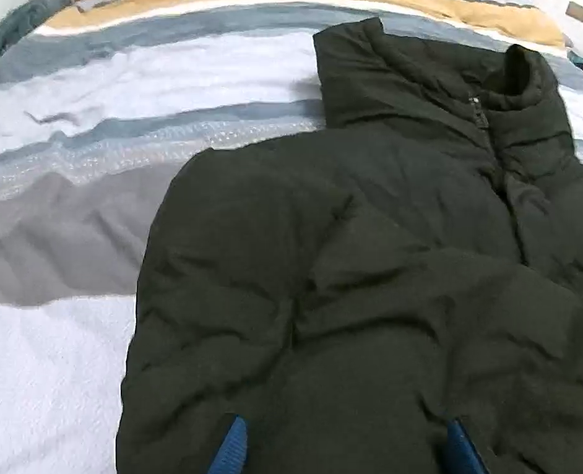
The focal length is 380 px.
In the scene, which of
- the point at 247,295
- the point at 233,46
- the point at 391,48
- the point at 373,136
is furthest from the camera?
the point at 233,46

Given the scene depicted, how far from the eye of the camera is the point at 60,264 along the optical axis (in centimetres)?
25.4

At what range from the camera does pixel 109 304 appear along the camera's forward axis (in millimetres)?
229

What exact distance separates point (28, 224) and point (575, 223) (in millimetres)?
467

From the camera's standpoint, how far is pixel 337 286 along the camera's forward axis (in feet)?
0.49

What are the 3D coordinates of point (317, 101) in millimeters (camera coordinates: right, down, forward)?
(26, -161, 428)

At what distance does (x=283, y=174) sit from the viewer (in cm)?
18.9

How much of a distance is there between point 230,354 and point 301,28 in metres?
0.70

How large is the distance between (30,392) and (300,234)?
0.631 feet

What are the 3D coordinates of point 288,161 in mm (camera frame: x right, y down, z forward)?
(-3, -50, 248)

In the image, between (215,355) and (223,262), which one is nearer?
(215,355)

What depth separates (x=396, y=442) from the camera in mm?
96

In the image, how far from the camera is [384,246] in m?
0.16

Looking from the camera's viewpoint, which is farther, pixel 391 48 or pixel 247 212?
pixel 391 48

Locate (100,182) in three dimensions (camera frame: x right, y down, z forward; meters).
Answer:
(-0.178, -0.058, 0.325)

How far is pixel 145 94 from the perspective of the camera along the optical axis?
0.46m

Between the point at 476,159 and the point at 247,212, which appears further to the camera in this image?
the point at 476,159

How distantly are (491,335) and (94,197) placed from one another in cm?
32.0

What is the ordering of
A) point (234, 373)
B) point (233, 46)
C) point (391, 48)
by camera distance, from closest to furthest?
point (234, 373)
point (391, 48)
point (233, 46)

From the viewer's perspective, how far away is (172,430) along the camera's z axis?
119 millimetres

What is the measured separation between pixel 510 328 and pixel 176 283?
5.47 inches

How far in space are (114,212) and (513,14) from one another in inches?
50.07

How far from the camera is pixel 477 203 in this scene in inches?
9.74
